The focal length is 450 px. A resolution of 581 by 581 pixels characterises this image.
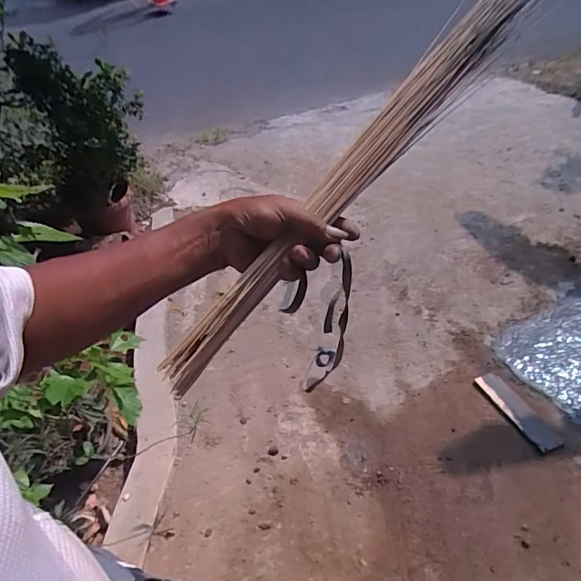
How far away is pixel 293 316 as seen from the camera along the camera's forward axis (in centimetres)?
202.0

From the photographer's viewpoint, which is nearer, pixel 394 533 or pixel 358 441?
pixel 394 533

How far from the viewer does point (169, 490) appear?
1.411 metres

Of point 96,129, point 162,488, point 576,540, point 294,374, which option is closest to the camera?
point 576,540

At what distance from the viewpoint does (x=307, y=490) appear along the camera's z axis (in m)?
1.399

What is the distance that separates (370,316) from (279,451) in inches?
30.49

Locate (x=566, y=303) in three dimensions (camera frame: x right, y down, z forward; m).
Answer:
(1.203, 0.062, 1.912)

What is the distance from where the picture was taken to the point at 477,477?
4.427 ft

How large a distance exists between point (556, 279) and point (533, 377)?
0.611 meters

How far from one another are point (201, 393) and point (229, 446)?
0.238 m

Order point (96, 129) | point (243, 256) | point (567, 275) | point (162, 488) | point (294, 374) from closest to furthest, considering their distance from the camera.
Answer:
point (243, 256) → point (162, 488) → point (294, 374) → point (567, 275) → point (96, 129)

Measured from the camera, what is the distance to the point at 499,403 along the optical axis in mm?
1556

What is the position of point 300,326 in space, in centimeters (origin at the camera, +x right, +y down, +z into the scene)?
(4.7, 17.0, 199.4)

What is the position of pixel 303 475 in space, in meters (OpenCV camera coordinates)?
(0.045, 0.619, 1.442)

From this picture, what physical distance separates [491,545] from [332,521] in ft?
1.483

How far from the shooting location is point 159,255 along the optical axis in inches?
17.50

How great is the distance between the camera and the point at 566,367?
5.360 ft

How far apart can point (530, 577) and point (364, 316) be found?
1.142m

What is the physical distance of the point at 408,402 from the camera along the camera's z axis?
1607 mm

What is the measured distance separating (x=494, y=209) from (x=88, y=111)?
7.148ft

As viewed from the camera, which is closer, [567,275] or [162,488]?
[162,488]

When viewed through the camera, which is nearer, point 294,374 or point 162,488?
point 162,488

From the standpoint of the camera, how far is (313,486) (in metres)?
1.404
